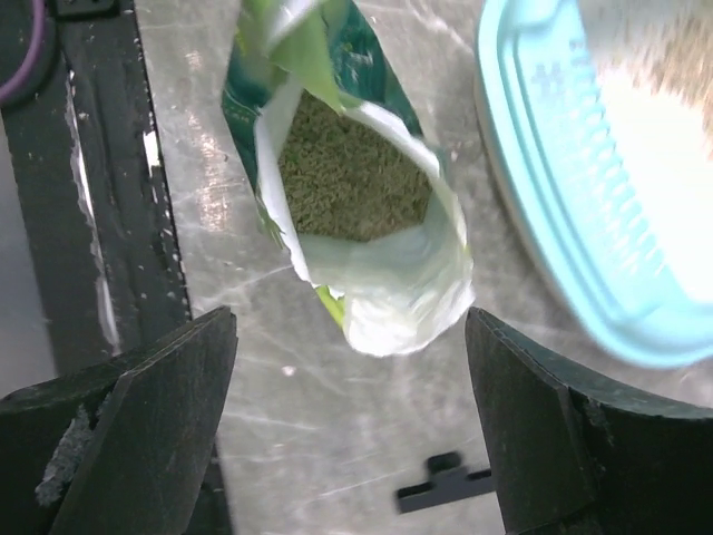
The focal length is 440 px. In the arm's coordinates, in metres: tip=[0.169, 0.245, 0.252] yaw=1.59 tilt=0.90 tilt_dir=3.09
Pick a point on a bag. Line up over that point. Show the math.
Bag: pixel (354, 194)
Where the gripper would land: (346, 314)
Offset right in the picture ~ 0.011 m
Offset up in the picture ~ 0.073 m
Picture right, in the arm's axes = (cos(yaw), sin(yaw)) = (cos(1.59), sin(1.59)) = (-0.019, 1.000)
Picture up, in the arm's axes = (-sin(yaw), cos(yaw)) = (-1.000, -0.019)
Move = offset right * picture right + offset up * picture up = 0.011 * (-0.019, 1.000) + 0.073 * (-1.000, -0.019) = (-0.073, 0.010) m
New position = tip + move = (0.169, 0.245) + (-0.073, 0.010) = (0.096, 0.255) m
Length of the move = sqrt((-0.073)**2 + 0.010**2) = 0.074 m
Lined up already (within 0.02 m)? 0.074 >= 0.02, so no
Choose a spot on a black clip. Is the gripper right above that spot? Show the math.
Black clip: pixel (449, 484)
Where the gripper would land: (346, 314)
Offset right in the picture ~ 0.099 m
Offset up in the picture ~ -0.171 m
Picture right, in the arm's axes = (cos(yaw), sin(yaw)) = (cos(1.59), sin(1.59)) = (-0.019, 1.000)
Picture up, in the arm's axes = (-sin(yaw), cos(yaw)) = (-1.000, -0.019)
Move = offset right * picture right + offset up * picture up = 0.099 * (-0.019, 1.000) + (-0.171) * (-1.000, -0.019) = (0.169, 0.102) m
New position = tip + move = (0.169, 0.245) + (0.169, 0.102) = (0.338, 0.347) m
Length of the move = sqrt(0.169**2 + 0.102**2) = 0.197 m
Lined up (within 0.02 m)? 0.197 >= 0.02, so no
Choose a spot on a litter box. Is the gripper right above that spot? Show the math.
Litter box: pixel (599, 173)
Where the gripper would land: (346, 314)
Offset right in the picture ~ 0.184 m
Offset up in the picture ~ 0.087 m
Picture right, in the arm's axes = (cos(yaw), sin(yaw)) = (cos(1.59), sin(1.59)) = (-0.019, 1.000)
Picture up, in the arm's axes = (-sin(yaw), cos(yaw)) = (-1.000, -0.019)
Move = offset right * picture right + offset up * picture up = 0.184 * (-0.019, 1.000) + 0.087 * (-1.000, -0.019) = (-0.090, 0.182) m
New position = tip + move = (0.169, 0.245) + (-0.090, 0.182) = (0.079, 0.427) m
Length of the move = sqrt((-0.090)**2 + 0.182**2) = 0.203 m
Lined up (within 0.02 m)? 0.203 >= 0.02, so no
